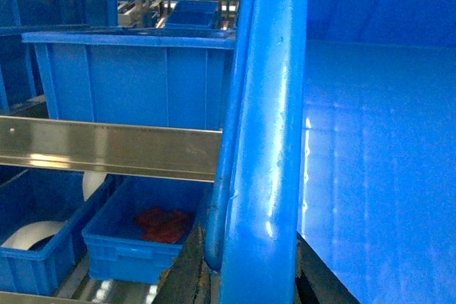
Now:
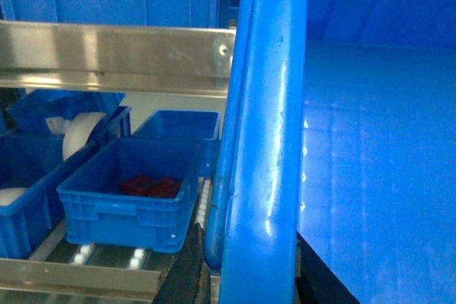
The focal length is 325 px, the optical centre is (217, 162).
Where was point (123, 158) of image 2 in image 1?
[138, 192]
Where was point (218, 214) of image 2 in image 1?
on the gripper
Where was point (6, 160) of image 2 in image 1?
[31, 194]
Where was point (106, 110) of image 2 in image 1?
hidden
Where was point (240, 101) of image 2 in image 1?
on the gripper
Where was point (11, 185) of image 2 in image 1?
[36, 217]
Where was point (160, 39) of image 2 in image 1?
[180, 138]
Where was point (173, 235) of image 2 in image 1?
hidden
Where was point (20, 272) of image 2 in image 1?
out of view
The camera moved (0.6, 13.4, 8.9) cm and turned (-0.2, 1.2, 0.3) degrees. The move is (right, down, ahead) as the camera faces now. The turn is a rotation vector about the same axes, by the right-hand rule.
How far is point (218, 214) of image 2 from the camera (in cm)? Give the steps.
Match in image 1: it moves with the camera, so can't triangulate
Estimated depth ≈ 8.1 cm
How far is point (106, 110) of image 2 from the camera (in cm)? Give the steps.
Match in image 1: hidden, so can't triangulate
Estimated depth ≈ 133.3 cm
